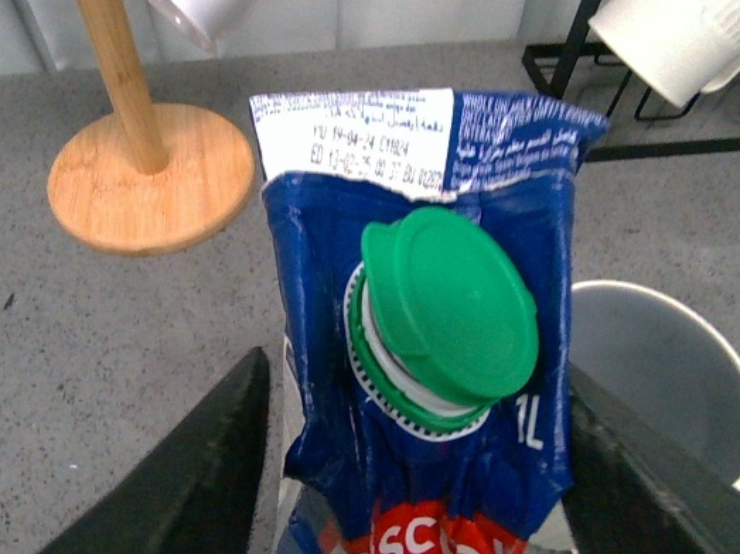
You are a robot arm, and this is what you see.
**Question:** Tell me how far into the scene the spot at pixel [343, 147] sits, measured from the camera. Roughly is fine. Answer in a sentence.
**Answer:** The camera is 4 inches from the spot at pixel [343, 147].

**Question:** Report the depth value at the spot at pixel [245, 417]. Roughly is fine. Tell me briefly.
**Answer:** 3 inches.

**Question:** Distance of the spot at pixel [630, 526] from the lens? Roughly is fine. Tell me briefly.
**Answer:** Depth: 3 inches.

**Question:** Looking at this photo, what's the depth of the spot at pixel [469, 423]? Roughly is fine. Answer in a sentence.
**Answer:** I'd estimate 3 inches.

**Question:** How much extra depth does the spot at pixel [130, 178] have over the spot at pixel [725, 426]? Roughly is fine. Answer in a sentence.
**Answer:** The gap is 6 inches.

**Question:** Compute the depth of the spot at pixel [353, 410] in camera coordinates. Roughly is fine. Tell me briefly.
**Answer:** Close to 3 inches.

